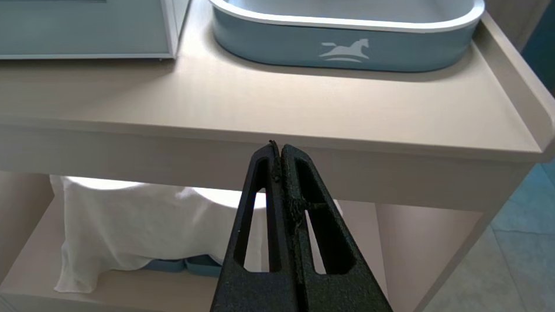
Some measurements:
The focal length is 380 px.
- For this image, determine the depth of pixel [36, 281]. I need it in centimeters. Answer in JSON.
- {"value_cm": 76.0}
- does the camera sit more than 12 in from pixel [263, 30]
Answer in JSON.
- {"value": true}
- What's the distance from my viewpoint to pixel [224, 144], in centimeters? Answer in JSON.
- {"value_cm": 39.4}
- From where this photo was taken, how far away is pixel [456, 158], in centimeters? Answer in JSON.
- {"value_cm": 39.9}
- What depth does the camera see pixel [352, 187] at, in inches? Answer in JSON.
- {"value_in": 17.0}
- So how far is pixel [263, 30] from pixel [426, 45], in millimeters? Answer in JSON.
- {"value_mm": 185}
